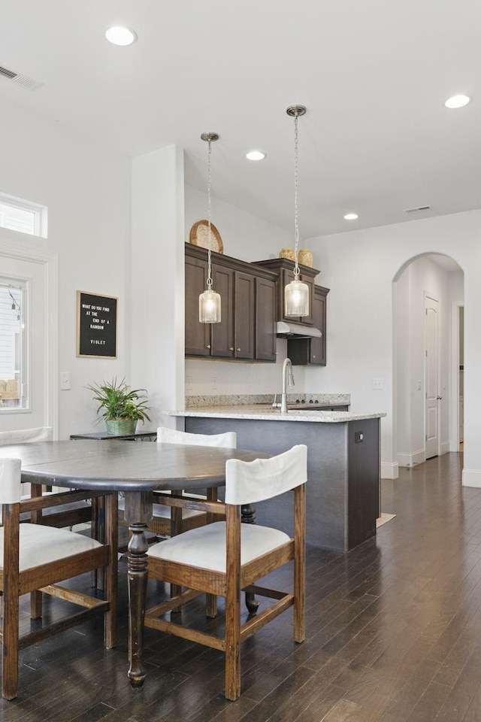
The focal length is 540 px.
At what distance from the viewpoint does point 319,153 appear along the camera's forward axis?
4609 mm

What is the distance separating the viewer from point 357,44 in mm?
3133

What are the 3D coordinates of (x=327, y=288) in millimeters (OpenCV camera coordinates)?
(1140, -953, 7137)

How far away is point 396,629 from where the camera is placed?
99.0 inches

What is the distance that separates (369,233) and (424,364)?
7.67ft

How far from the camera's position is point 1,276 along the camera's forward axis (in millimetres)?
3738

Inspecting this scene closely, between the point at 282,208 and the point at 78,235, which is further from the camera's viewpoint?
the point at 282,208

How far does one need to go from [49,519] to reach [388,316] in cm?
500

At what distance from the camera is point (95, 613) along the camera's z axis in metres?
2.26

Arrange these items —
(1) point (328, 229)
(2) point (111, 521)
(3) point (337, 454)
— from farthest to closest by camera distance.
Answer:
1. (1) point (328, 229)
2. (3) point (337, 454)
3. (2) point (111, 521)

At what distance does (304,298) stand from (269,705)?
2.49m

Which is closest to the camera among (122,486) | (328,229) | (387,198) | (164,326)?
(122,486)

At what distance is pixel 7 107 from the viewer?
3.76m

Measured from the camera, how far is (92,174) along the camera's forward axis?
14.5 ft

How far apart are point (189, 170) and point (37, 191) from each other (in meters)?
1.52

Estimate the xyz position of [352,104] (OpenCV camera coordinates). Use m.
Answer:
(0.79, -1.79, 3.81)

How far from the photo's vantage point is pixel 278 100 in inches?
147

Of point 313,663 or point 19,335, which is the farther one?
point 19,335

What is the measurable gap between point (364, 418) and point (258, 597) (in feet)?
5.26

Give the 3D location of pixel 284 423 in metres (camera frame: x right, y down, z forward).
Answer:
(0.32, 0.46, 4.01)

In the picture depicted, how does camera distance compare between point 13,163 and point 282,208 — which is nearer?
point 13,163

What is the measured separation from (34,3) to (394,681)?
3525 mm

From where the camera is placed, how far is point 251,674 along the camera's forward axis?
2104 mm
